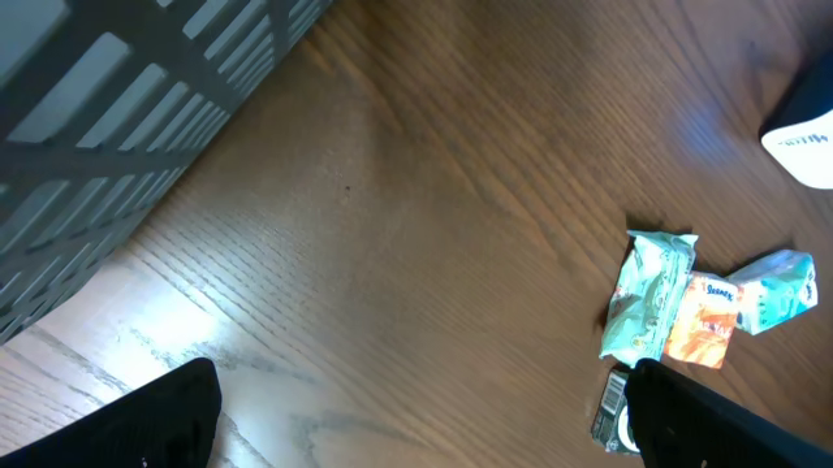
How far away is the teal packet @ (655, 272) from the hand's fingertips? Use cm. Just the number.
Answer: 30.0
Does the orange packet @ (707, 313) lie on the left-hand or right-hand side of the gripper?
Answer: right
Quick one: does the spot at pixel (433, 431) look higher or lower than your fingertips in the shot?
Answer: Lower
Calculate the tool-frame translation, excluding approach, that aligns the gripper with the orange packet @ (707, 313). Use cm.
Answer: right by 24.0, down by 14.0
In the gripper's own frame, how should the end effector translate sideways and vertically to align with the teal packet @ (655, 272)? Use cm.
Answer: right by 18.6, down by 10.0
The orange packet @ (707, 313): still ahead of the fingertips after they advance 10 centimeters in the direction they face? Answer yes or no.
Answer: Yes
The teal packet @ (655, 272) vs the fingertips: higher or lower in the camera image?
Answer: Higher
